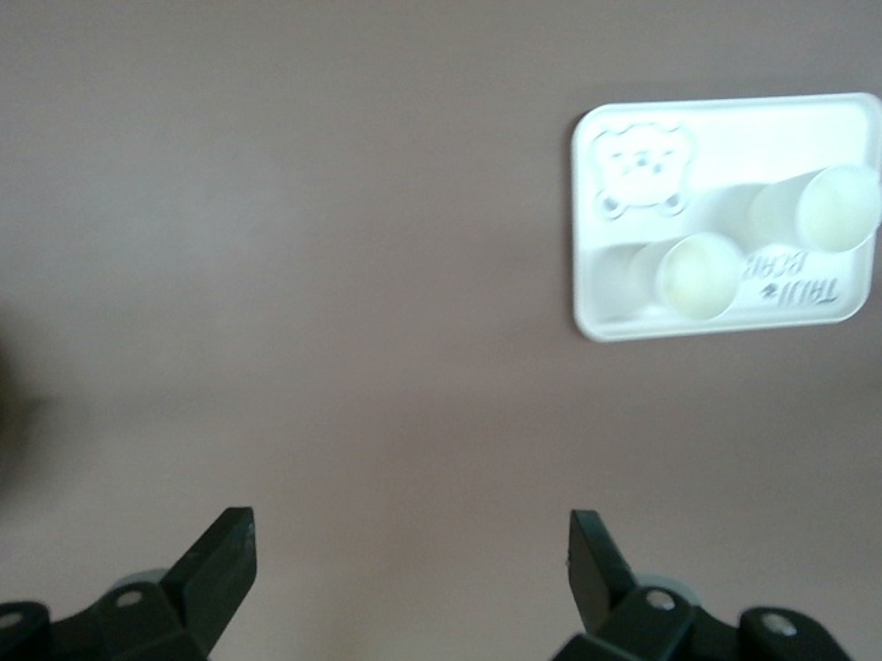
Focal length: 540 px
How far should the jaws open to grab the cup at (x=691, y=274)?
Maybe 6.8 centimetres.
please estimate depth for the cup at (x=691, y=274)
Approximately 46.7 centimetres.
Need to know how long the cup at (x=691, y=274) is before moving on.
Probably 9.7 centimetres.
